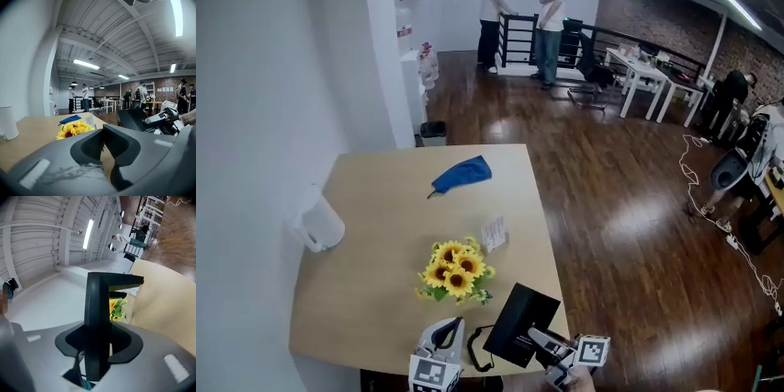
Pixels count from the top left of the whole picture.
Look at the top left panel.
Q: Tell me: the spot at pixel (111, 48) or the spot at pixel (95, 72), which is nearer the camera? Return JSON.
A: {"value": "spot at pixel (111, 48)"}
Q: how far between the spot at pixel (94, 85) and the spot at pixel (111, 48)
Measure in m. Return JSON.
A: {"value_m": 4.2}
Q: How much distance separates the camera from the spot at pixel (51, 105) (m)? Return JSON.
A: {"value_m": 1.5}
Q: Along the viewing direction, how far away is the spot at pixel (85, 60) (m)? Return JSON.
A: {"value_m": 2.8}
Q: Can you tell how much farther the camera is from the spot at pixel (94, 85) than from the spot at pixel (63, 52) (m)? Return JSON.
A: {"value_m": 3.9}
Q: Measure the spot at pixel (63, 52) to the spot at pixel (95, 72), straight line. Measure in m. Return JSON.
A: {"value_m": 2.5}
